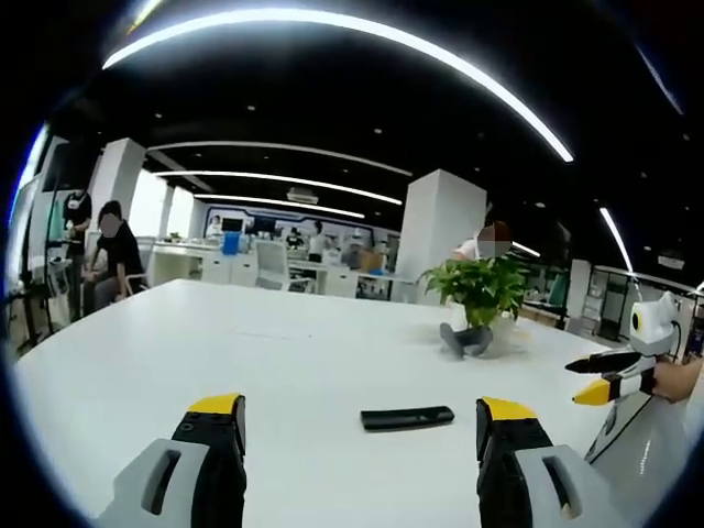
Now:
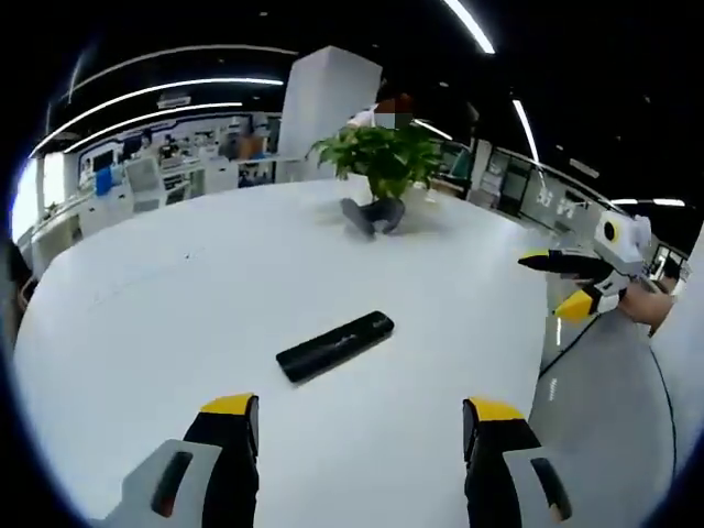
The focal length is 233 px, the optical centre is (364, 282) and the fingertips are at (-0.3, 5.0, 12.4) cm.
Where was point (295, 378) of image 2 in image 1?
[370, 428]
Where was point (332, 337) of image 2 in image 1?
[406, 413]
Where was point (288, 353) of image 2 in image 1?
[371, 413]
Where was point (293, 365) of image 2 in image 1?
[371, 422]
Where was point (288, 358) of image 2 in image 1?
[370, 415]
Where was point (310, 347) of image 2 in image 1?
[388, 414]
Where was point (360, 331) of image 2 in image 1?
[428, 415]
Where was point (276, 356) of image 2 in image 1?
[361, 412]
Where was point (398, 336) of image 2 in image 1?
[456, 425]
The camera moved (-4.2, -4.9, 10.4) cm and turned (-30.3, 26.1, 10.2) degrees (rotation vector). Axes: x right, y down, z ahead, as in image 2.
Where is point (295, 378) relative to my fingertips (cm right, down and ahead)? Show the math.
In image 1: (370, 428)
Lens distortion: too large to triangulate
Depth: about 21.1 cm
Right of the camera: about -6.9 cm
Down from the camera: about 9.6 cm
From the fingertips = (right, down, depth) - fingertips = (-6.9, 9.6, 21.1) - (-0.3, 5.0, 12.4) = (-6.6, 4.6, 8.7) cm
Between the fingers? no
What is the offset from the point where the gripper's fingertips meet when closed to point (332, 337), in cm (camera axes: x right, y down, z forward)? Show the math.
In image 1: (406, 413)
Lens distortion: too large to triangulate
Depth: about 25.8 cm
Right of the camera: about -3.7 cm
Down from the camera: about 6.2 cm
From the fingertips = (right, down, depth) - fingertips = (-3.7, 6.2, 25.8) - (-0.3, 5.0, 12.4) = (-3.4, 1.2, 13.4) cm
Between the fingers? no
